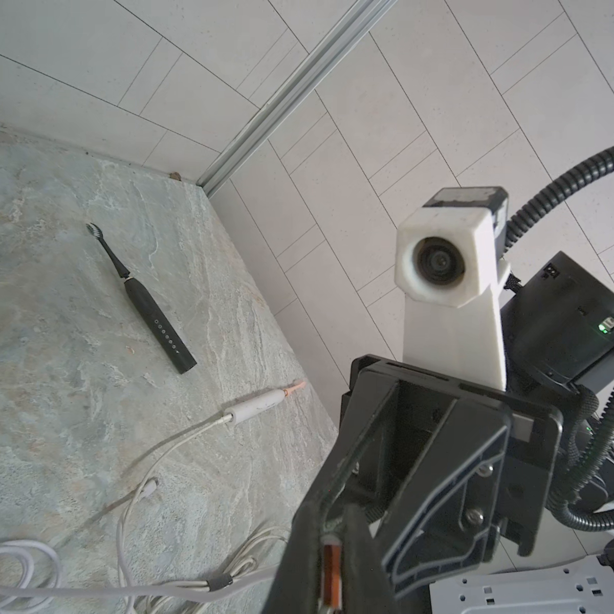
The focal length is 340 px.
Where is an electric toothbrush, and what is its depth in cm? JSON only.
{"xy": [148, 305], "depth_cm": 44.1}
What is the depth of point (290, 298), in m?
0.74
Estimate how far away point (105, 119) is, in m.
0.50
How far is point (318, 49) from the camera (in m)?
0.61
